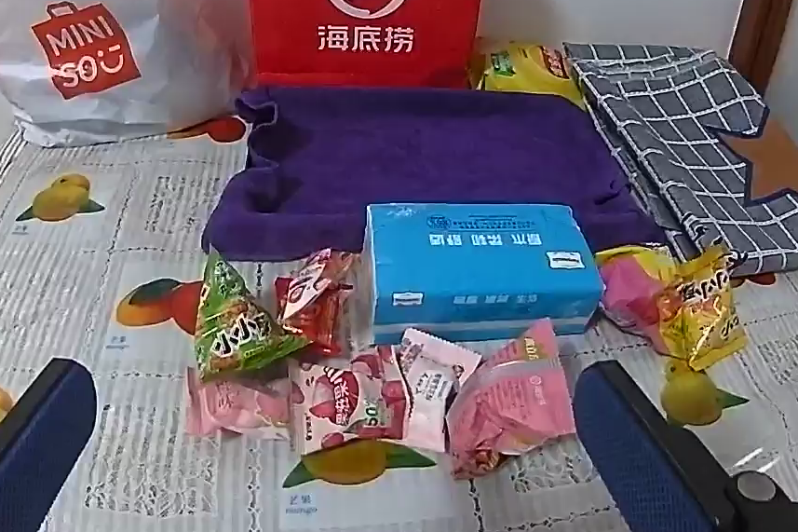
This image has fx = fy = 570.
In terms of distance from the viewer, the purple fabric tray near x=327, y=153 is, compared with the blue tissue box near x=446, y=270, farther.
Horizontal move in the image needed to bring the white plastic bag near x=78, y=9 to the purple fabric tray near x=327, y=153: right.
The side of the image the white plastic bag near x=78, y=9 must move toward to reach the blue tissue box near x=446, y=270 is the right.
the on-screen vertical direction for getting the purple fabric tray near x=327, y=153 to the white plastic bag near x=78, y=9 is up
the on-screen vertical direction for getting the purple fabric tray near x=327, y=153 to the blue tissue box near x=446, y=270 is down
